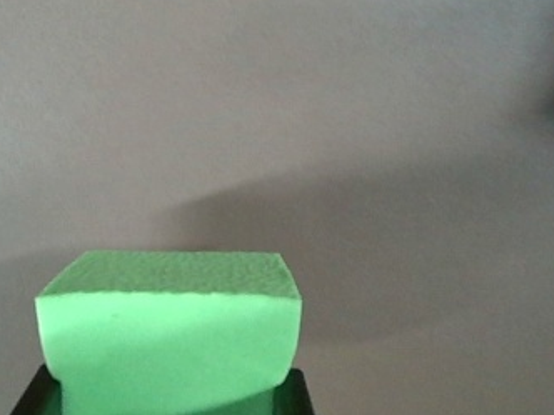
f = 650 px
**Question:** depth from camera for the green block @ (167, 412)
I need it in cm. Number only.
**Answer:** 14.2

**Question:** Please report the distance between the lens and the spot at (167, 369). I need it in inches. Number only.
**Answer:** 5.5

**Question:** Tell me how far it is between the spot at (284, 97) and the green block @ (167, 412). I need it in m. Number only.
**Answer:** 0.138

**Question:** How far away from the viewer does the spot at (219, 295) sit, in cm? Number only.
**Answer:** 14.0

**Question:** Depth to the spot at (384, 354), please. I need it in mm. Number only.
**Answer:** 270

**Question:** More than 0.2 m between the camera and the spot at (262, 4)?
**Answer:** Yes

